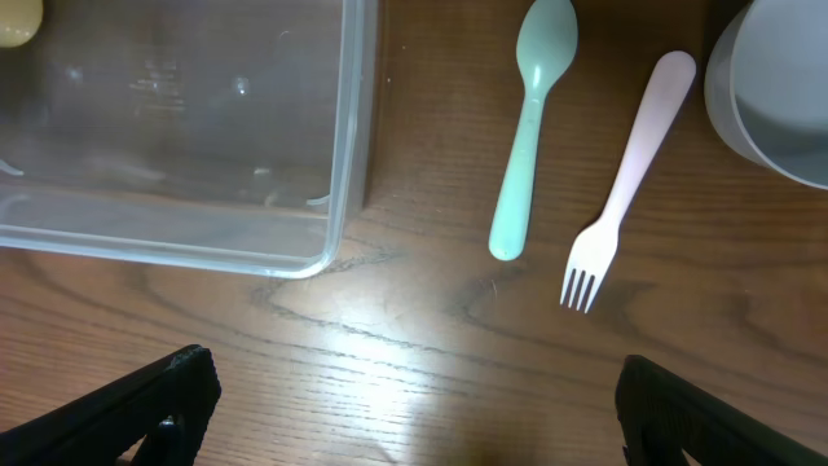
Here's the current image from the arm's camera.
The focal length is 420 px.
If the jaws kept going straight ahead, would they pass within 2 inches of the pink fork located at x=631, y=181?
no
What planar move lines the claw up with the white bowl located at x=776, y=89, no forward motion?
8.1 inches to the right, 1.8 inches up
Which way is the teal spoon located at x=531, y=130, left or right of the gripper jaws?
right
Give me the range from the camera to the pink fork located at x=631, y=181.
9.7 inches
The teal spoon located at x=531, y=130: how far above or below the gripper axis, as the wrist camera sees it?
0.9 inches up
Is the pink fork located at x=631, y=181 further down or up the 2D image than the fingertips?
up
